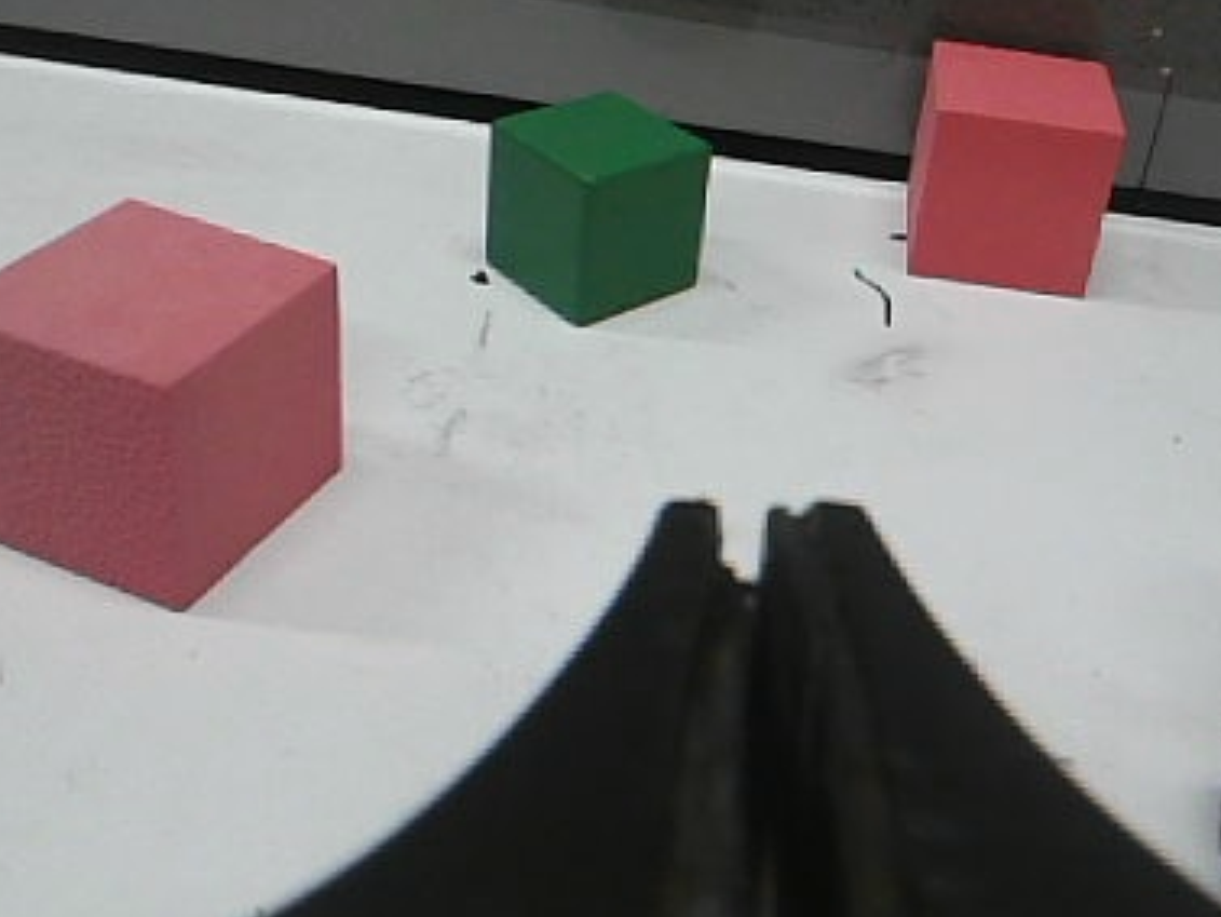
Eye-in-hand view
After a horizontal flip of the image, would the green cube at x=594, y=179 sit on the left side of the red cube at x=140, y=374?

yes

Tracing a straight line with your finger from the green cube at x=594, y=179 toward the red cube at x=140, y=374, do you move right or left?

left

